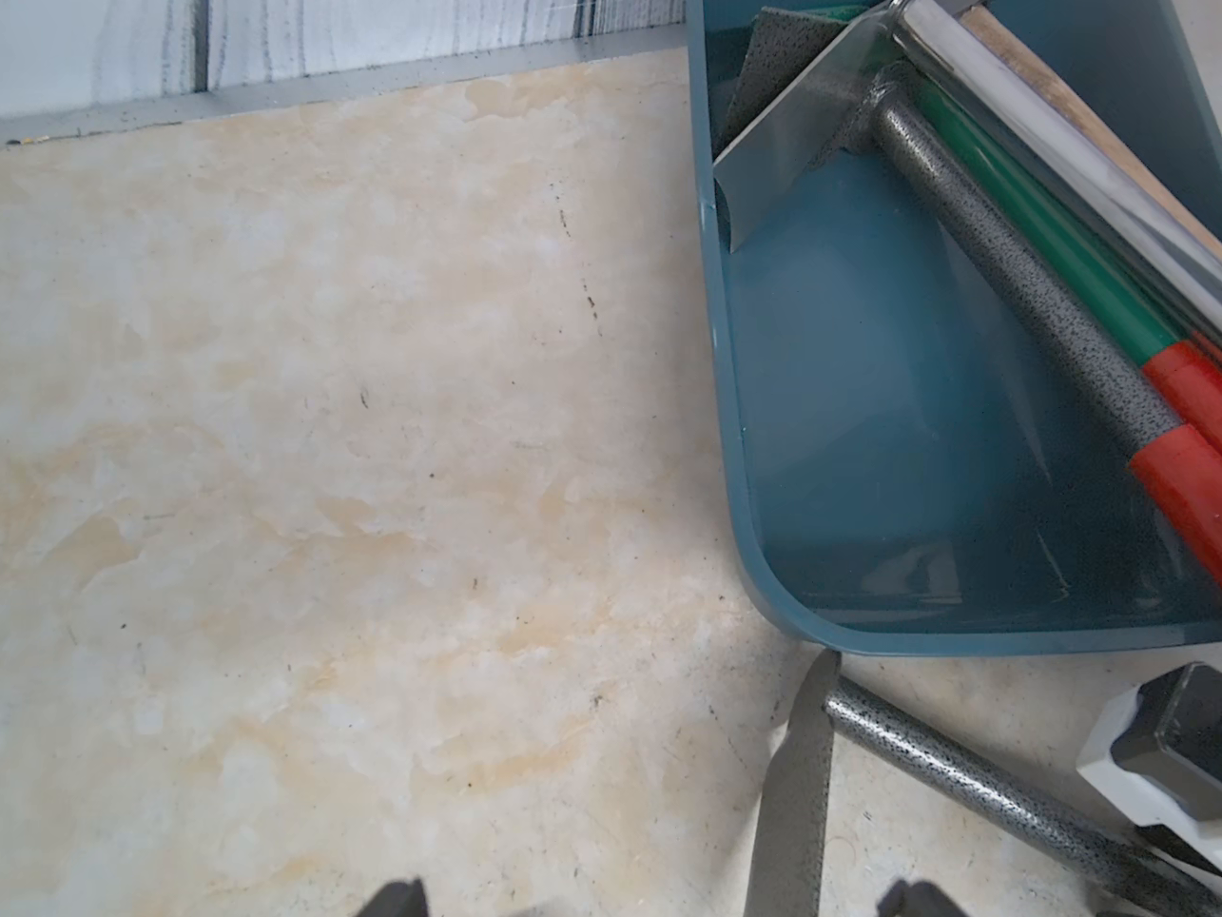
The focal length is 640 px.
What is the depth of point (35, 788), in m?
0.260
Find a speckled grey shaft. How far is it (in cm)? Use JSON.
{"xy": [1085, 353], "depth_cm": 25.6}
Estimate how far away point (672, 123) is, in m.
0.369
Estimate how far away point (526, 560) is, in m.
0.297
